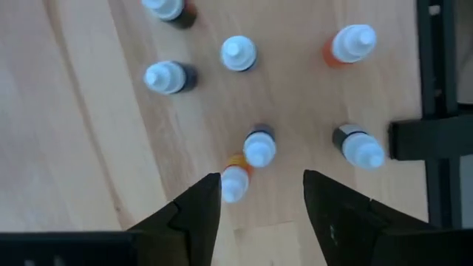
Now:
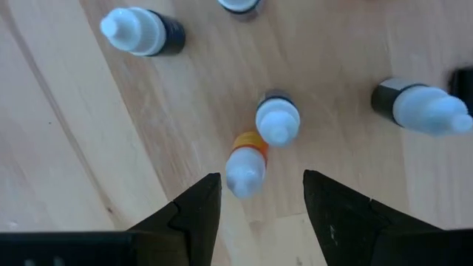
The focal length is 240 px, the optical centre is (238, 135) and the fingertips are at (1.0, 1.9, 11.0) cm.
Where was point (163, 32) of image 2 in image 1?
[184, 78]
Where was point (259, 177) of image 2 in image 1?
[242, 189]
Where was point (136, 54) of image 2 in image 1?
[163, 92]
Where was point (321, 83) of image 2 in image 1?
[296, 122]
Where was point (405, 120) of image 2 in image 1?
[348, 155]
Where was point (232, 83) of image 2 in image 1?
[229, 115]
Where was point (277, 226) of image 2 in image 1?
[256, 234]
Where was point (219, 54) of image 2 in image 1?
[222, 94]
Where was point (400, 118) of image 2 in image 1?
[346, 154]
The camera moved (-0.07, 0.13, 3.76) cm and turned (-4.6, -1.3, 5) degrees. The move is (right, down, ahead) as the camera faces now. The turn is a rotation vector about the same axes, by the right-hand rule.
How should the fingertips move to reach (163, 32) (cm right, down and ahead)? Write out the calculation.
In image 1: (184, 78)
Lens distortion: small
Without the rotation = (184, 78) rotated by (4.6, 1.3, -5) degrees = (183, 62)
Parallax in y = 62 - 32 = 30 px
Pixels from centre = 62 - 135 = -73 px
Depth = (focal length * move down - pixels from centre * move ahead) / parallax = (240 * 0.13 - (-73) * 3.76) / 30 = (31.2 - (-274.48)) / 30 = 305.68 / 30 = 10.2 cm
Right of the camera = (x - centre x) * depth / focal length = (163 - 238) * 10.2 / 240 = -3.2 cm
Down from the camera = (y - centre y) * depth / focal length = (32 - 135) * 10.2 / 240 = -4.4 cm
Offset = (right, down, depth) - fingertips = (-3.2, -4.4, 10.2) - (1.0, 1.9, 11.0) = (-4.2, -6.3, -0.8) cm
Between the fingers? no
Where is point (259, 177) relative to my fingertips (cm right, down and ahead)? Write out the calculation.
In image 1: (242, 189)
Lens distortion: small, but the shift is too small to rely on once the turn is undone
Depth by eye ≈ 9.8 cm
Right of the camera = (x - centre x) * depth / focal length = (259 - 238) * 9.8 / 240 = 0.9 cm
Down from the camera = (y - centre y) * depth / focal length = (177 - 135) * 9.8 / 240 = 1.7 cm
Offset = (right, down, depth) - fingertips = (0.9, 1.7, 9.8) - (1.0, 1.9, 11.0) = (-0.1, -0.2, -1.2) cm
Between the fingers? yes
